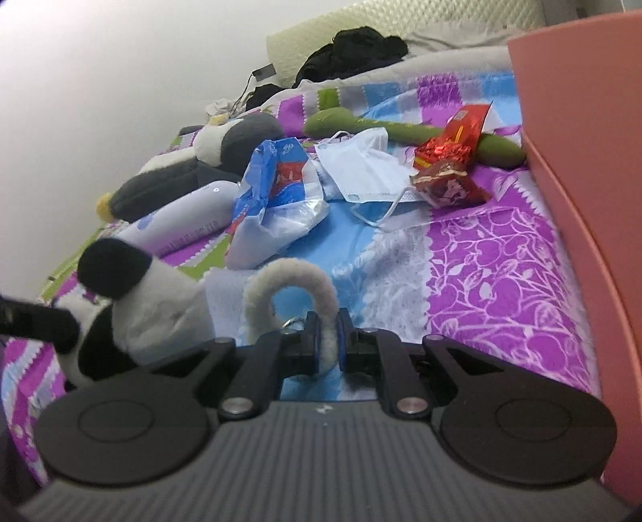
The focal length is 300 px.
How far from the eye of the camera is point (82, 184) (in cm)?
96.7

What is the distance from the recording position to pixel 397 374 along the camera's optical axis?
6.9 cm

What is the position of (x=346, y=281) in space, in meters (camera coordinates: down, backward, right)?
(0.020, -0.174, 0.012)

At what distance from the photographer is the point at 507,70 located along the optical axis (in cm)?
41.4

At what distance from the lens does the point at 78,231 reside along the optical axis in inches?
37.51

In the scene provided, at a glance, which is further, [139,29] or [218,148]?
[139,29]

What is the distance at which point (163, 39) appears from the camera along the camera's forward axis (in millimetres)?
1308

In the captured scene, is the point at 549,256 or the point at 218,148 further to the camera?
the point at 218,148

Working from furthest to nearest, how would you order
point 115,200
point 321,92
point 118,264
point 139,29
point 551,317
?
point 139,29 > point 321,92 > point 115,200 > point 118,264 > point 551,317

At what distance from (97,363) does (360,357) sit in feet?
0.41

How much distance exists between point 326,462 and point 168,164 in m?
0.44

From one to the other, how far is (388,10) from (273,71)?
895 mm

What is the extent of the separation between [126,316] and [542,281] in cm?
18.6

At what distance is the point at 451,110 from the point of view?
0.41 m

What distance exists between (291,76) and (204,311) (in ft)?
6.56

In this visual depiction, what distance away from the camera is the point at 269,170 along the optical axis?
247mm

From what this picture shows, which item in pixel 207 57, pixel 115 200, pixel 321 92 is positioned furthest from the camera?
pixel 207 57

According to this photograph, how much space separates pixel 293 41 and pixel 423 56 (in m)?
1.49

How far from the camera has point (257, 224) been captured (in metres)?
0.21

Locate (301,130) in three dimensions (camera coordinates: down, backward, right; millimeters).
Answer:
(-252, -605, -52)

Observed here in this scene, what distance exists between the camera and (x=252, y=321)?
11.8cm

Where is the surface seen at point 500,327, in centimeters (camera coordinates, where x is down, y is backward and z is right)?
(3.1, -9.8, 6.7)

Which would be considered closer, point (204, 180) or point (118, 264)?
point (118, 264)
